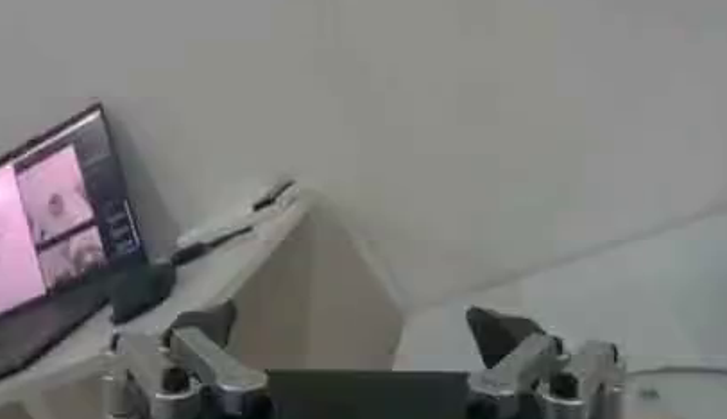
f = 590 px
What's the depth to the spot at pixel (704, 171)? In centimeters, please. About 68.9 cm
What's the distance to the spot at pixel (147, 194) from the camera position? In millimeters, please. About 869 mm
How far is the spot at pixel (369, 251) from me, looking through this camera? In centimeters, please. About 81.8 cm
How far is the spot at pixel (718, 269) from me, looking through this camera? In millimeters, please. About 596 mm
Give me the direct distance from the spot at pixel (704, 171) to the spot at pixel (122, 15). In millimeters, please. About 760 mm
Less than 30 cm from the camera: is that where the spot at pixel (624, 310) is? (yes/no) No
